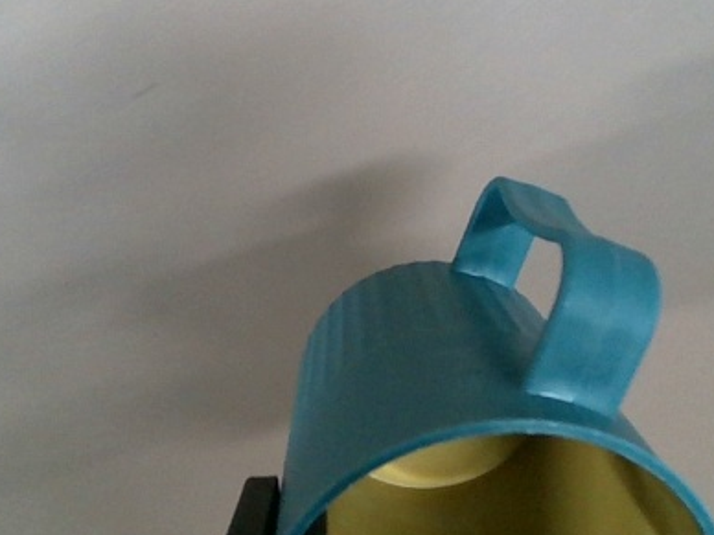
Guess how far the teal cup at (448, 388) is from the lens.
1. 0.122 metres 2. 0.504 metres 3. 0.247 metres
1. 0.122 metres

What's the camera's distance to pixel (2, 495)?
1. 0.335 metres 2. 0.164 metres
1. 0.335 metres

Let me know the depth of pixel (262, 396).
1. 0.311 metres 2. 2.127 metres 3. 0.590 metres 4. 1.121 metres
1. 0.311 metres

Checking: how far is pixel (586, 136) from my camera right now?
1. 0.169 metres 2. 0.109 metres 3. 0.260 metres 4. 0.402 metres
3. 0.260 metres

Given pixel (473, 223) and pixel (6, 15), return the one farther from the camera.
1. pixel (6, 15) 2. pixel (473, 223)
1. pixel (6, 15)

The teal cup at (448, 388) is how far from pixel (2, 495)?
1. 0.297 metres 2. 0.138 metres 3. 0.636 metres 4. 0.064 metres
1. 0.297 metres

